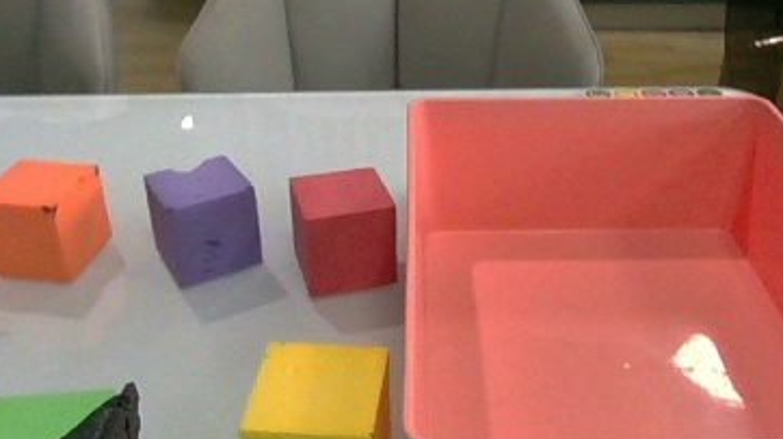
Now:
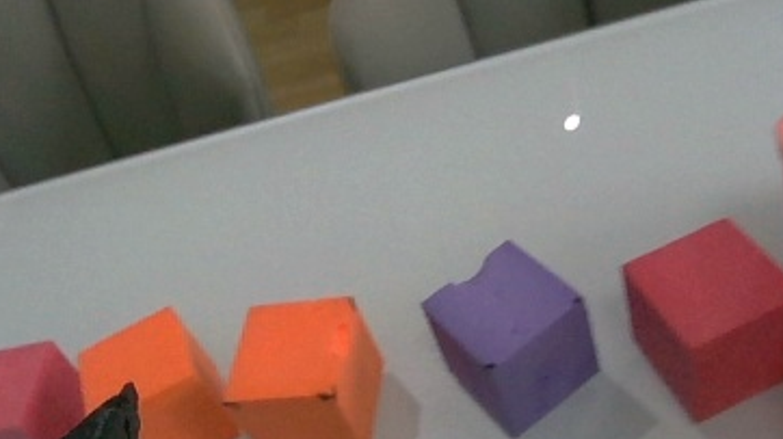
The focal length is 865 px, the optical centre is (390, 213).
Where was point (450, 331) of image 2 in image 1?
[155, 193]
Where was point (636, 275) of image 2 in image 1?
[296, 185]
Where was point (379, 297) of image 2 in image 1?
[129, 203]
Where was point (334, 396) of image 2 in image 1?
[54, 211]
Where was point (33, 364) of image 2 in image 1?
out of view
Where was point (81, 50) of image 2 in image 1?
out of view
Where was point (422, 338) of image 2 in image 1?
[148, 230]
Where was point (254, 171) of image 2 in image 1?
[75, 121]
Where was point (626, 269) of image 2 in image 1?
[291, 178]
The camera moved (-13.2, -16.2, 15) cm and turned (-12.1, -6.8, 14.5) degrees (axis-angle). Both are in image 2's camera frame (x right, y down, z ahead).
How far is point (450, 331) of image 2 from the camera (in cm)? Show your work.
Same point in image 1: (155, 193)
Lens distortion: small
Without the rotation = (155, 193) rotated by (12.1, 6.8, -14.5) degrees = (237, 58)
Parallax in y = 58 − 331 = -273 px
Pixels from centre = 58 − 213 = -155 px
Depth = (focal length × move down − pixels from centre × move ahead) ÷ parallax = (865 × (-16.2) − (-155) × 15) ÷ (-273) = (-14013 − (-2325)) ÷ (-273) = -11688 ÷ (-273) = 42.8 cm
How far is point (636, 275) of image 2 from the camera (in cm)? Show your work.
Same point in image 1: (296, 185)
Lens distortion: small
Without the rotation = (296, 185) rotated by (12.1, 6.8, -14.5) degrees = (370, 13)
Parallax in x = 370 − 636 = -266 px
Pixels from centre = 370 − 390 = -20 px
Depth = (focal length × move right − pixels from centre × move ahead) ÷ parallax = (865 × (-13.2) − (-20) × 15) ÷ (-266) = (-11418 − (-300)) ÷ (-266) = -11118 ÷ (-266) = 41.8 cm
